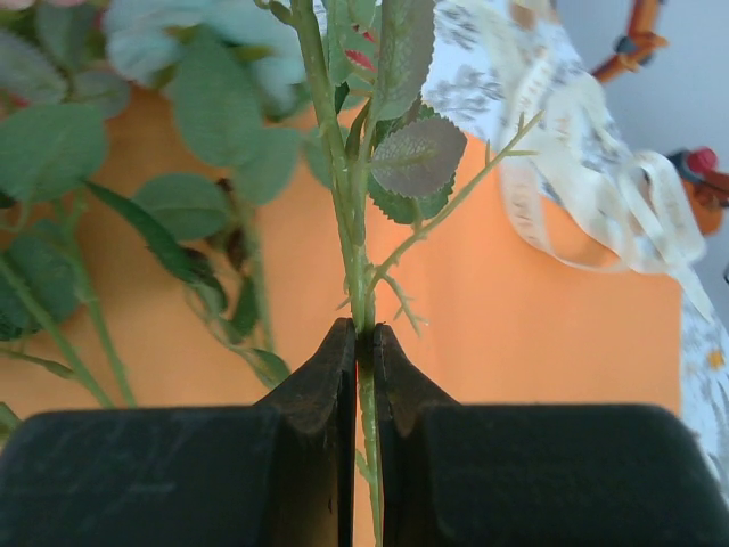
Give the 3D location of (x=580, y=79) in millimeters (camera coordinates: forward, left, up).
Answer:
(384, -191, 170)

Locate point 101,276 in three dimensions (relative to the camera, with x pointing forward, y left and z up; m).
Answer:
(0.188, 0.110, -0.001)

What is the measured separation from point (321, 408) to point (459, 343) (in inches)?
8.10

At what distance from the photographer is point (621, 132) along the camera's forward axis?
1.521ft

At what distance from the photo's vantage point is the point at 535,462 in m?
0.031

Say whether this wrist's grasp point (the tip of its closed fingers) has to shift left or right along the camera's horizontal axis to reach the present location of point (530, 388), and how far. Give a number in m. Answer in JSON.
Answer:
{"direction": "right", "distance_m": 0.110}

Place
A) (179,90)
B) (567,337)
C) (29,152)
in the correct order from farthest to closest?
1. (567,337)
2. (179,90)
3. (29,152)

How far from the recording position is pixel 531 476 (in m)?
0.030

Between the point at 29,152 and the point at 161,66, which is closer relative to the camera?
the point at 29,152

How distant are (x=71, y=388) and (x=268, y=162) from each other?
122 mm

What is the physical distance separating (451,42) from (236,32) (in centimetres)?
19.8

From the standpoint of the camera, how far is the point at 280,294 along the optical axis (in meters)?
0.226

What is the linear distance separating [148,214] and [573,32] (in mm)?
467

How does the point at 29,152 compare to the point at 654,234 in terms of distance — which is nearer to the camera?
the point at 29,152

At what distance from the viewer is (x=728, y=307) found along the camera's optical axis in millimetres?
459

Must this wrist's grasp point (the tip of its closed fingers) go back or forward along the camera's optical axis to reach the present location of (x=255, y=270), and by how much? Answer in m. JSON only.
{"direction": "forward", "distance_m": 0.067}

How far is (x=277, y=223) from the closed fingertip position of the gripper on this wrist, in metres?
0.103

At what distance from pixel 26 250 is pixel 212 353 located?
0.083 meters

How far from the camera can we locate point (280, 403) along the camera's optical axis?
0.081 metres

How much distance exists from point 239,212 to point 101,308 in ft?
0.229

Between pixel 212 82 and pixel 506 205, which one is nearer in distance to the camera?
pixel 212 82

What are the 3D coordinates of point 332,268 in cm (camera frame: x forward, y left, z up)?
(24.1, 1.5, 0.3)

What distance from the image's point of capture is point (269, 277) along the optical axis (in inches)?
8.83

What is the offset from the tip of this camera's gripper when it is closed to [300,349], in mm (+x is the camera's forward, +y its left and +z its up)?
(75, 31, -19)

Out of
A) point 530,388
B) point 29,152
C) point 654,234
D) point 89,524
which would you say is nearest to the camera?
point 89,524

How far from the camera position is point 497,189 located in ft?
1.019

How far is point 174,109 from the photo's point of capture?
0.176 meters
